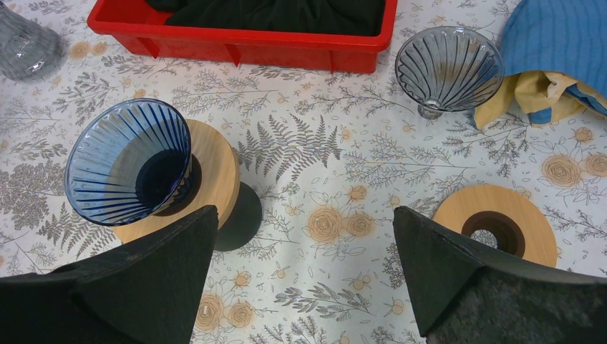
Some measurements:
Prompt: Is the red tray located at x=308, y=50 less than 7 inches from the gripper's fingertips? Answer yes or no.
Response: no

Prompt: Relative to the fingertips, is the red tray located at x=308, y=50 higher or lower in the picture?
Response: higher

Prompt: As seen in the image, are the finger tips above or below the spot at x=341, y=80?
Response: below

